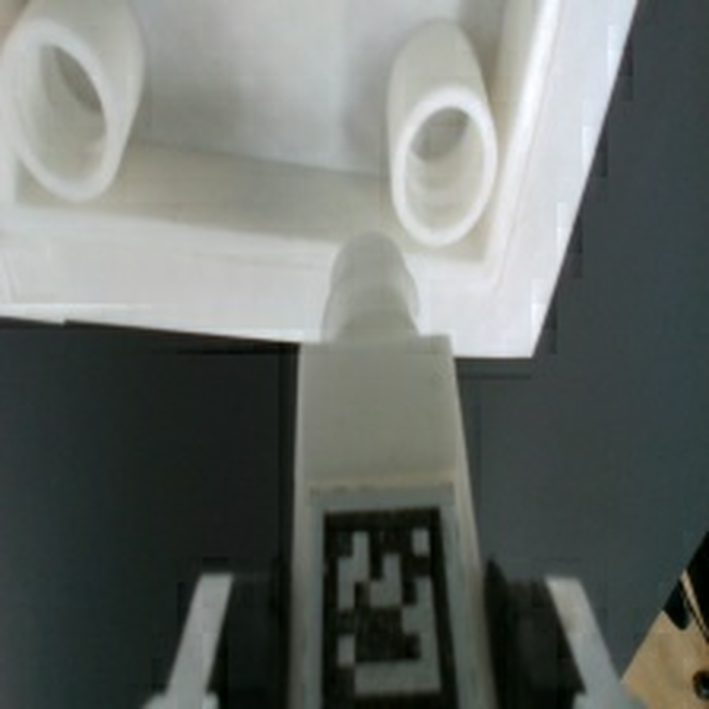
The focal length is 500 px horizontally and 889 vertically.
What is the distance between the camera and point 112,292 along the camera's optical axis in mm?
176

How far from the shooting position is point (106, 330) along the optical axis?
0.21 metres

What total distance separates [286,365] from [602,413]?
0.16 m

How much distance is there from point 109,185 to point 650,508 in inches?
11.27

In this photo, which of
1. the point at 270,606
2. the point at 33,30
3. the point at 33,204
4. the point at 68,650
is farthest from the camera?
the point at 68,650

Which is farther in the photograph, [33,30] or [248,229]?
[248,229]

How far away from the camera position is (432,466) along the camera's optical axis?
3.13 inches

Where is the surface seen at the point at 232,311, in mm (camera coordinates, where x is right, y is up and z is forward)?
(-46, 8, 181)

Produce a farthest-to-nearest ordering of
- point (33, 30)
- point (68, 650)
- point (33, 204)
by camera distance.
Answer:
point (68, 650) > point (33, 204) > point (33, 30)

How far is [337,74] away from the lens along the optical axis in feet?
0.57

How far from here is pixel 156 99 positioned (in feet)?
0.57

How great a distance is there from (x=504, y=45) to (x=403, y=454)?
0.11m

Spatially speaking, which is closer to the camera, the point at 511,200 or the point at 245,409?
the point at 511,200

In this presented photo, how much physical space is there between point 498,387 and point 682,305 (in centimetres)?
8.2

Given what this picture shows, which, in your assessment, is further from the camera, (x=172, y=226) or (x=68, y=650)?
(x=68, y=650)

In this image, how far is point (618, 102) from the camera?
7.28 inches

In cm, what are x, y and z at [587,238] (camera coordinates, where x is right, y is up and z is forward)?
(9.4, 2.6, 20.8)

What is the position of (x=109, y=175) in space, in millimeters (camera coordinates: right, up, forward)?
(-79, 31, 159)

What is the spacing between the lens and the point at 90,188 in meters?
0.16

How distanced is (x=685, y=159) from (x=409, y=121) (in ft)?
0.39

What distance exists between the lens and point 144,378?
226mm

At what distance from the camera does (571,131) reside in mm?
157

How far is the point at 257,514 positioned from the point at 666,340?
0.21m
